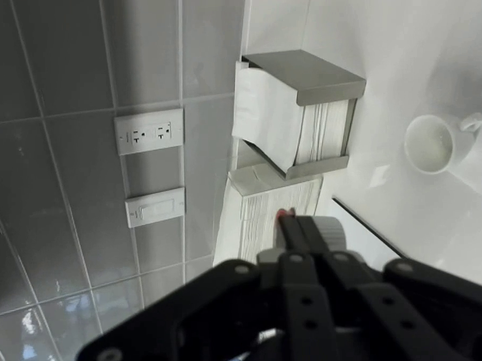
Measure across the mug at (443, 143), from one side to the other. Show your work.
True size ~ 5.6 cm
Edge pixels: (443, 115), (444, 170)
Size in pixels = sqrt((444 - 443)**2 + (170 - 115)**2) = 55 px
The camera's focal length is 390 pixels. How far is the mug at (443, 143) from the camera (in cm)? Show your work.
Depth = focal length * true size / size in pixels = 390 * 5.6 / 55 = 39.7 cm
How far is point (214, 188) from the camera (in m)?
0.78
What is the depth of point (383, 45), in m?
0.49
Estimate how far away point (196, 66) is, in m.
0.61
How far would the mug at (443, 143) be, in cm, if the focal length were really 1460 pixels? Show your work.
Depth = focal length * true size / size in pixels = 1460 * 5.6 / 55 = 148.7 cm
